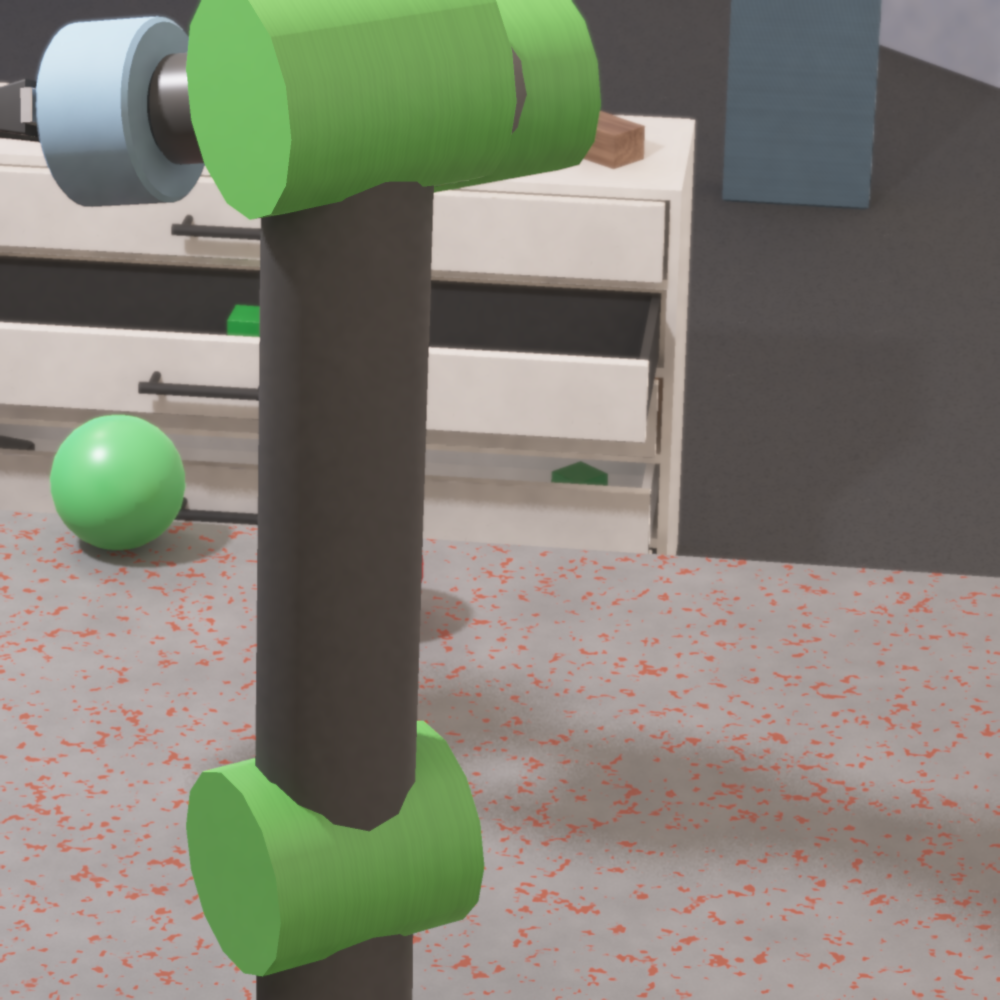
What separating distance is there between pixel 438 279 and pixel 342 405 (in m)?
2.26

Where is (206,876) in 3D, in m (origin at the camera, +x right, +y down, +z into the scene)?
(-0.118, 0.151, 1.519)

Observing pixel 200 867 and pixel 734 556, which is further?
pixel 734 556

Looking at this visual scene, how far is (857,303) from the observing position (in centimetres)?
433.6

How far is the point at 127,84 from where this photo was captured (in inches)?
65.36

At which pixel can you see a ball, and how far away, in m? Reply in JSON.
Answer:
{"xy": [117, 482], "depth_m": 2.049}

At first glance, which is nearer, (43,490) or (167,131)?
(167,131)

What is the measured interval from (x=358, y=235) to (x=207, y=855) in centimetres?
28.8

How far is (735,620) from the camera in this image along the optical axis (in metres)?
2.03

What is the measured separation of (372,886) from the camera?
148.0cm

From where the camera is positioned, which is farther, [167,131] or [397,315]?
[167,131]

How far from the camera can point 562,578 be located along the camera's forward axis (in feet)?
6.80

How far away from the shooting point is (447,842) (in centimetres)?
149.3

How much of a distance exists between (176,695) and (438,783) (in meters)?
0.47

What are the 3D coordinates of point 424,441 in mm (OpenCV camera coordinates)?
(-28, -22, 1426)

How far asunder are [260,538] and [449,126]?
0.619 ft

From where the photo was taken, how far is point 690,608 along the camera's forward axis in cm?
204.1

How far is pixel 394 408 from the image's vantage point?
1.40 metres
